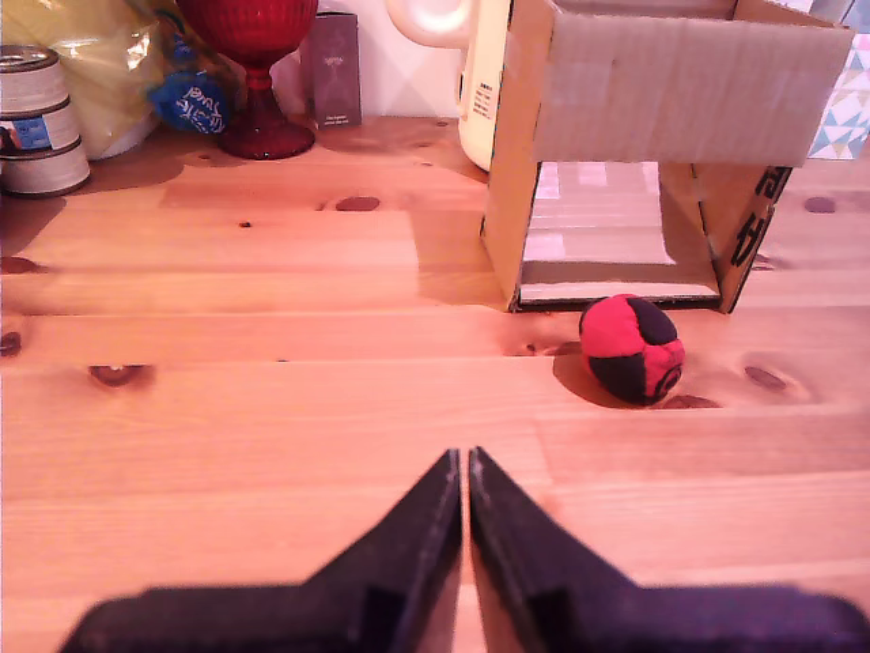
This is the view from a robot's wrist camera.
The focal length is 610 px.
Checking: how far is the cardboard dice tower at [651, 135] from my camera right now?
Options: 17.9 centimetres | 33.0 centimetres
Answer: 33.0 centimetres
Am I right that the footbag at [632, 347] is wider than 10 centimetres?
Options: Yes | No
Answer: No
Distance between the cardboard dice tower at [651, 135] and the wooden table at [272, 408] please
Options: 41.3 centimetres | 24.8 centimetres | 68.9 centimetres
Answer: 24.8 centimetres
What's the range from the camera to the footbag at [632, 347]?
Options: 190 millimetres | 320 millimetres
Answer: 320 millimetres
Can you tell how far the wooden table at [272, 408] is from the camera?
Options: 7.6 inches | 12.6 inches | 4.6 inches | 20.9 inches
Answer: 12.6 inches
